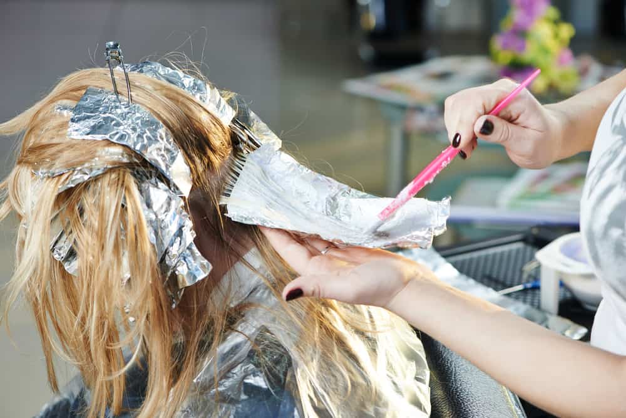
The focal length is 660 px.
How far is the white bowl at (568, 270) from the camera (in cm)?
104.2
